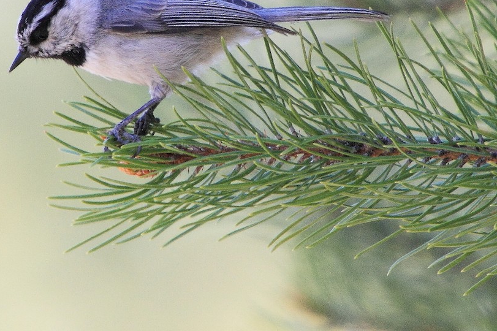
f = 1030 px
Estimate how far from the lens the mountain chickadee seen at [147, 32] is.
About 0.347 meters from the camera.
